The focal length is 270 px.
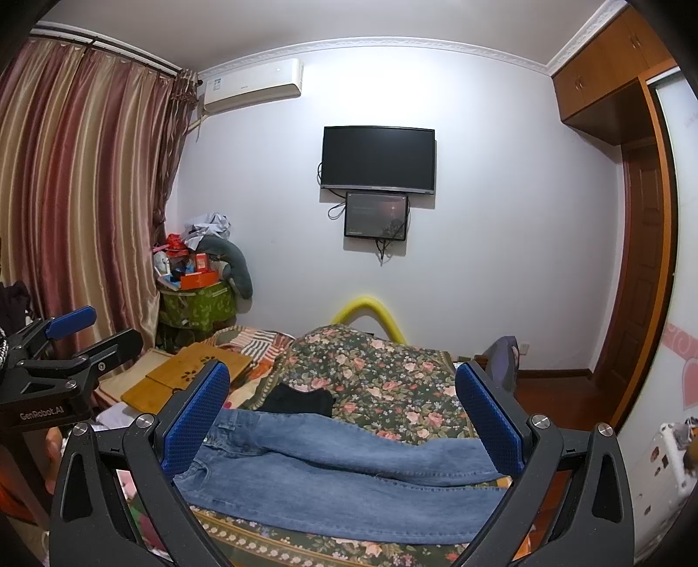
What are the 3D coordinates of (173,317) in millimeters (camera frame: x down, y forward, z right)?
(199, 1686, -1229)

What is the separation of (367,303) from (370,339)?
746mm

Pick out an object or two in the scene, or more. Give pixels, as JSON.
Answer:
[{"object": "wooden lap desk", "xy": [192, 371]}]

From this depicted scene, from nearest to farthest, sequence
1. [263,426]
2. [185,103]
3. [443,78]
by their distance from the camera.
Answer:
[263,426] < [443,78] < [185,103]

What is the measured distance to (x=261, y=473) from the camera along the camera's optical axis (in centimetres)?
41.6

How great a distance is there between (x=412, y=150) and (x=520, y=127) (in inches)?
35.74

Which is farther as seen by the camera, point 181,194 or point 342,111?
point 181,194

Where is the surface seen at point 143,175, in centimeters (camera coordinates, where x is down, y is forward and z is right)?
(-86.2, 147.8, -149.1)

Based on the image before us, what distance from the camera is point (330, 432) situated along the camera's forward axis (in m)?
0.582

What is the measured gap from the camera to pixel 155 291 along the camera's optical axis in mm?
1628

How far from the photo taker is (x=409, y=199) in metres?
1.655

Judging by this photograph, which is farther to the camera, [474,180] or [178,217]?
[178,217]

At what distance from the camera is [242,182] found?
6.054 feet

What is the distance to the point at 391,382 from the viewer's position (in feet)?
2.945

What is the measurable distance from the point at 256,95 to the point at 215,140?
51.6cm

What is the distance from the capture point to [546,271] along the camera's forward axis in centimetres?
155.8

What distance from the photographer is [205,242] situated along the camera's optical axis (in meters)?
1.750

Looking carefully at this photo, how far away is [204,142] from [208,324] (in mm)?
1533
